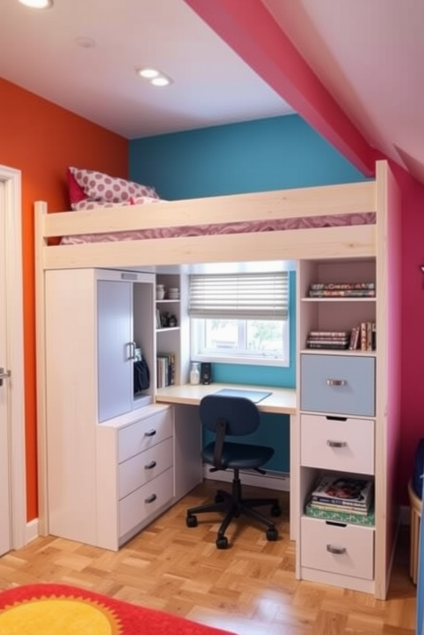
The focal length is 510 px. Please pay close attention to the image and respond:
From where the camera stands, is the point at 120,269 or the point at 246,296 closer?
the point at 120,269

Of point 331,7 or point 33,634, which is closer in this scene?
point 331,7

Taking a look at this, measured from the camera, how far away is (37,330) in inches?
120

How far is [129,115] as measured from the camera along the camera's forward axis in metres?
3.46

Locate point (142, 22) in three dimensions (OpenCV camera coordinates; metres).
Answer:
(-0.32, -1.33, 2.29)

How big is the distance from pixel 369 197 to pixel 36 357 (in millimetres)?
2076

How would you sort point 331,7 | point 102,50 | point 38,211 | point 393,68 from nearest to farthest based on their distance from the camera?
point 331,7 < point 393,68 < point 102,50 < point 38,211

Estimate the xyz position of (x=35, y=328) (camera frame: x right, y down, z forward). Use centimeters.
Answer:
(-106, 7, 306)

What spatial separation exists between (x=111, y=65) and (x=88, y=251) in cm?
100

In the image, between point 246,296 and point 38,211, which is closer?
point 38,211

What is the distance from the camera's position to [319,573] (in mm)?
2553

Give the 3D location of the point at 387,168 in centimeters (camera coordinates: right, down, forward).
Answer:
(80, -68, 231)

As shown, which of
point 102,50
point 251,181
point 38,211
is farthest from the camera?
point 251,181

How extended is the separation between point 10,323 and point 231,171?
72.7 inches

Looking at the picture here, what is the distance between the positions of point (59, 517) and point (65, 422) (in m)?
0.58

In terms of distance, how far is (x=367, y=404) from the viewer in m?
2.42

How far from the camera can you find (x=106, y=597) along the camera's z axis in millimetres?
1756

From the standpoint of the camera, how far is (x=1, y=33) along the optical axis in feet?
7.82

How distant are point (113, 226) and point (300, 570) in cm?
209

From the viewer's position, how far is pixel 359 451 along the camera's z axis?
2453mm

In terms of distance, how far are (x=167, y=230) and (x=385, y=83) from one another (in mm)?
1425

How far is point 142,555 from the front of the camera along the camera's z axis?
9.27ft

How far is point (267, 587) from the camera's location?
251 centimetres
